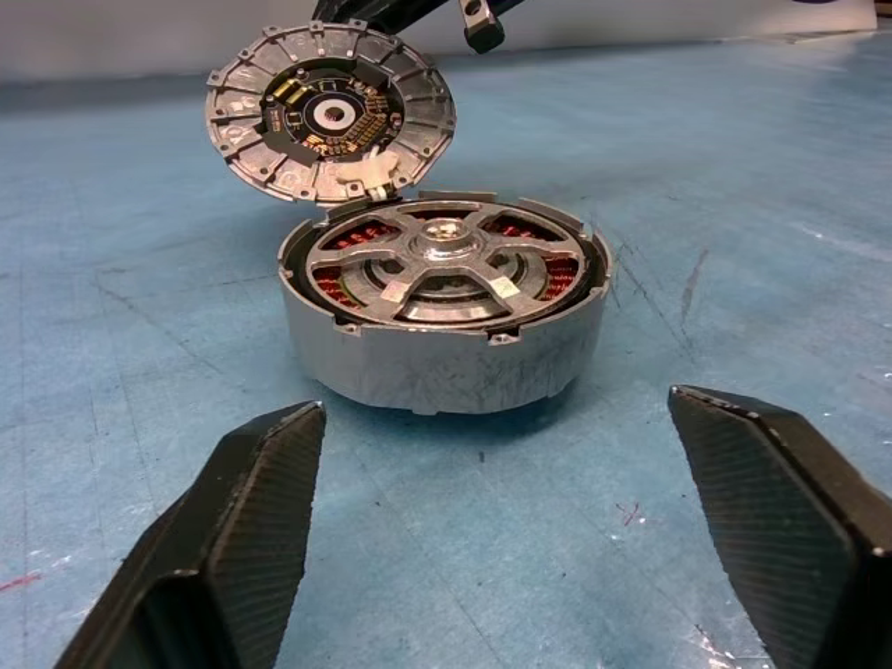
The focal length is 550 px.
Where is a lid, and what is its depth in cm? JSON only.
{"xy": [329, 114], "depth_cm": 20.6}
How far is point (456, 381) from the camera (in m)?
0.14
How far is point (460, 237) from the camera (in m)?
0.16
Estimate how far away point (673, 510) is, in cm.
12.8
